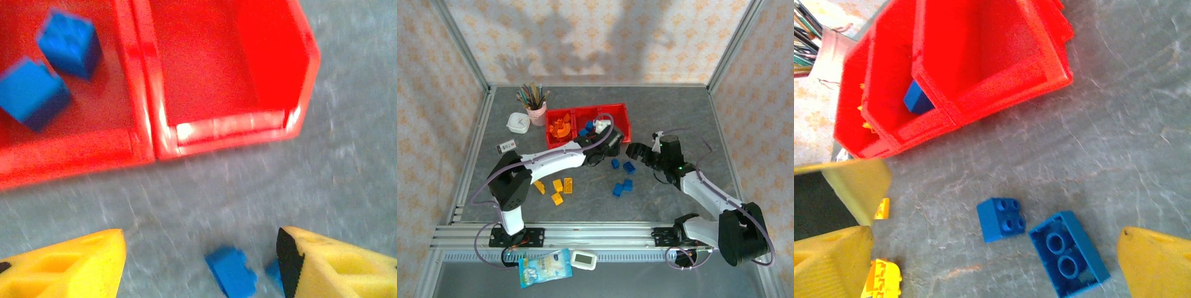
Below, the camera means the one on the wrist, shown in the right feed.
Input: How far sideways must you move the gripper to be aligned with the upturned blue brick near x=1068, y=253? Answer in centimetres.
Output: Right by 4.9 centimetres
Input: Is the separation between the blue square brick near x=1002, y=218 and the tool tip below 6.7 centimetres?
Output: No
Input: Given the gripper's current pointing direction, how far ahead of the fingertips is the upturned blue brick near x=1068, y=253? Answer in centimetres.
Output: ~4.5 centimetres
